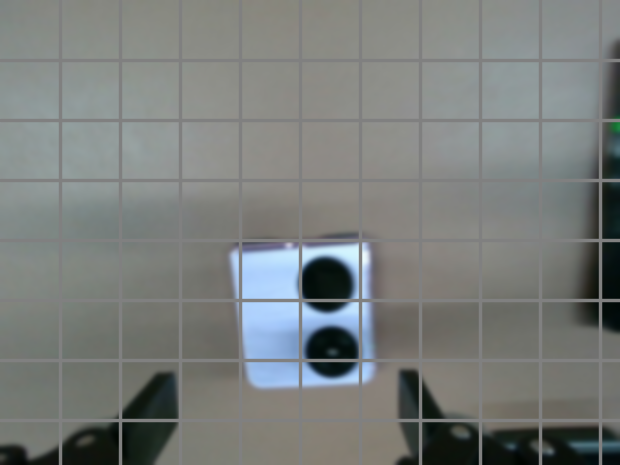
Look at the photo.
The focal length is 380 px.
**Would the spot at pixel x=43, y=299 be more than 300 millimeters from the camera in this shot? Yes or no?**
no

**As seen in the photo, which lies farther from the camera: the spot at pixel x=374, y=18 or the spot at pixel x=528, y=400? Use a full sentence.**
Between the spot at pixel x=374, y=18 and the spot at pixel x=528, y=400, the object deeper in the scene is the spot at pixel x=528, y=400.

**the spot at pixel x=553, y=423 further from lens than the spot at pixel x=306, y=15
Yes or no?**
yes

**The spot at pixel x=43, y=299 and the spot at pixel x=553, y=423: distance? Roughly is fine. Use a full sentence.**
A string stretched from the spot at pixel x=43, y=299 to the spot at pixel x=553, y=423 would measure 324 millimeters.

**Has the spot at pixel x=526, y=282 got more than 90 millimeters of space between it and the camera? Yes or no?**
yes

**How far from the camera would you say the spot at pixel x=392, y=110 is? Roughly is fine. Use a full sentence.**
The camera sees the spot at pixel x=392, y=110 at a depth of 199 millimeters.

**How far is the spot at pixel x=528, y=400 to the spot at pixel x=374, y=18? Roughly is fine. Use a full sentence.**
As the crow flies, the spot at pixel x=528, y=400 to the spot at pixel x=374, y=18 is 236 millimeters.

